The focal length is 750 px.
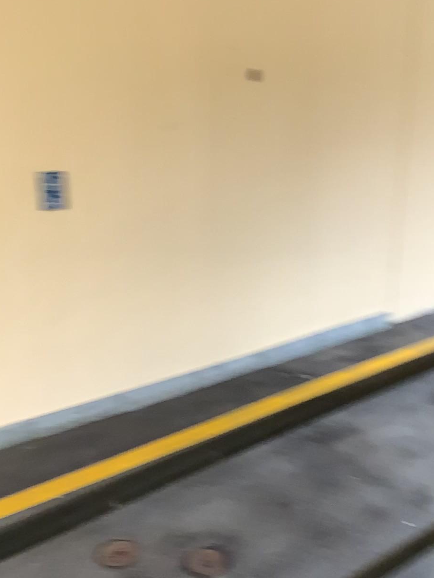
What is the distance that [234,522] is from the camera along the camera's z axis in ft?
13.0

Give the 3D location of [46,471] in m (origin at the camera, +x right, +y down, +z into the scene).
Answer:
(-1.01, 1.08, 4.51)

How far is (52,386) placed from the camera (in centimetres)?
482

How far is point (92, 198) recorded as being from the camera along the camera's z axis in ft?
15.2

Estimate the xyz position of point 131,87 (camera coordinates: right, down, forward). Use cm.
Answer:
(-51, -121, 456)

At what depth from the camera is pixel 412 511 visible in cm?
401

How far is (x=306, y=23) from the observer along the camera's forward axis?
4.97 meters

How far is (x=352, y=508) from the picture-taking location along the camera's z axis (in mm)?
4080

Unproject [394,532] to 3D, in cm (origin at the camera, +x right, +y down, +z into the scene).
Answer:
(91, 125, 382)

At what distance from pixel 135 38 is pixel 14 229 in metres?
1.33

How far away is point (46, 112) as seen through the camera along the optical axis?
14.2 feet

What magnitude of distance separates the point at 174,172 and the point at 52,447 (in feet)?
6.14

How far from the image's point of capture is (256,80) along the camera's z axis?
493 cm

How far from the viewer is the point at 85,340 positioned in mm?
4847
